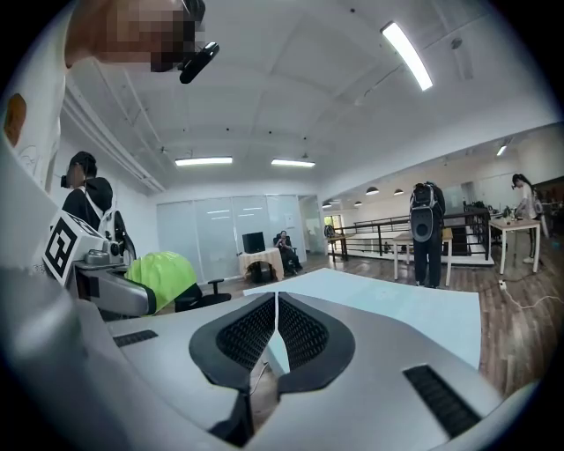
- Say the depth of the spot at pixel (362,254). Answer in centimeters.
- 357.7 centimeters.
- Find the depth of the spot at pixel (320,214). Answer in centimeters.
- 459.7 centimeters.
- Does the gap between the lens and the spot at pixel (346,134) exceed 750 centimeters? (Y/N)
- N.
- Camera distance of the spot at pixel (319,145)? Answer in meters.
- 3.597 meters.
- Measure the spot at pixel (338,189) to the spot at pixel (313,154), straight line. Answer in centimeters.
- 140.0 centimeters.
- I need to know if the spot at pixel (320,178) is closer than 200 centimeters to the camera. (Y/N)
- N.
